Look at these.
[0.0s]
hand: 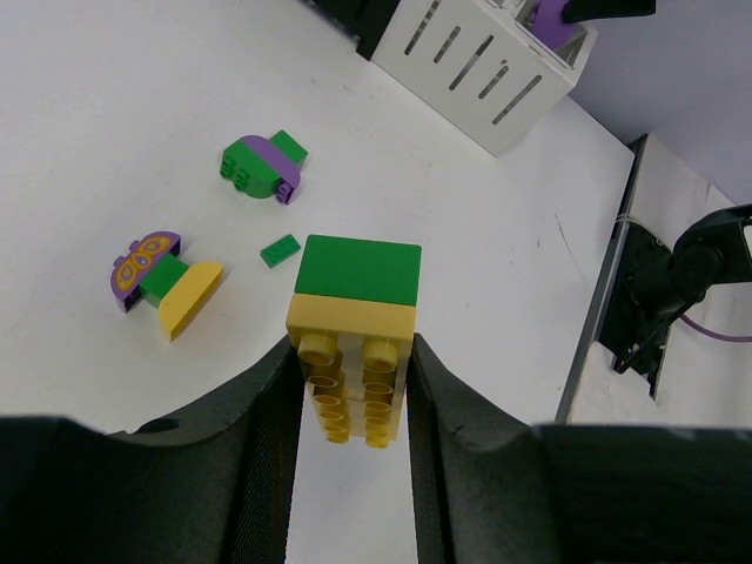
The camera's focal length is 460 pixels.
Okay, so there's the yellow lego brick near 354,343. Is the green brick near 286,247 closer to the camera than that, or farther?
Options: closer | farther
farther

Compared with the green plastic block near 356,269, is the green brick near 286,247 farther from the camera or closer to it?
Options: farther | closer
farther

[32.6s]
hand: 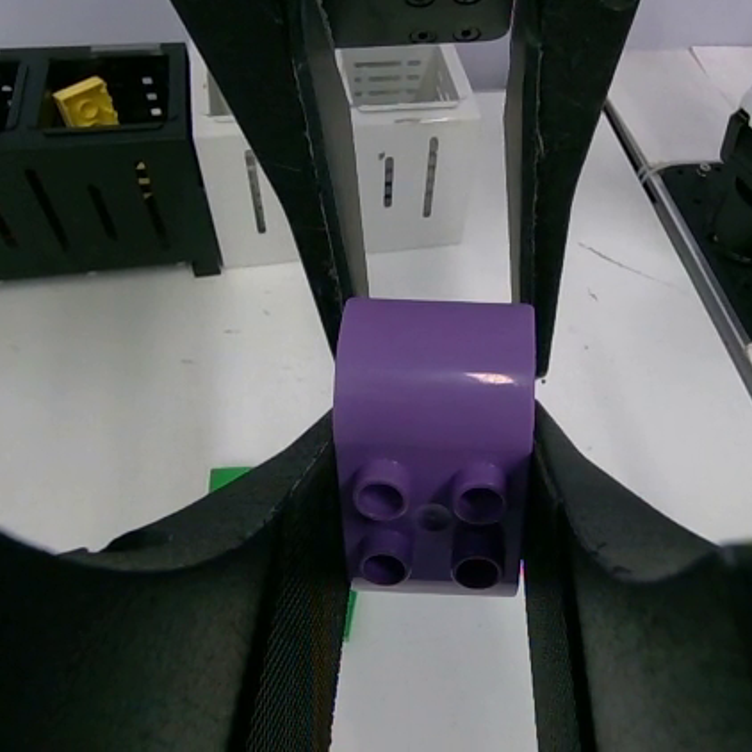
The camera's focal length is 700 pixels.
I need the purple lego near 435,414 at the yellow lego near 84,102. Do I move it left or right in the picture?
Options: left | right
left

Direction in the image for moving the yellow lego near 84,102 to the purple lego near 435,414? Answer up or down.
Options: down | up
down

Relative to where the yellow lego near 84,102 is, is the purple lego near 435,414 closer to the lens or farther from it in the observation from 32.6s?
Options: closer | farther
closer

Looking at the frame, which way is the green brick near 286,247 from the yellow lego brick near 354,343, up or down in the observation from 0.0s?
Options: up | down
up

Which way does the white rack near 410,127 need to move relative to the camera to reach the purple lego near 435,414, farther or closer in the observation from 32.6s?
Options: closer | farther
closer

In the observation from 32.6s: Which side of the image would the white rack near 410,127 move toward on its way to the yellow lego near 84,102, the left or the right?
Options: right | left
left

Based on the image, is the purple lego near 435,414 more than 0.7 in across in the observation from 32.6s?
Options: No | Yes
Yes

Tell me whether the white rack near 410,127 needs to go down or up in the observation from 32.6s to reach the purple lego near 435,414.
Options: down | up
down

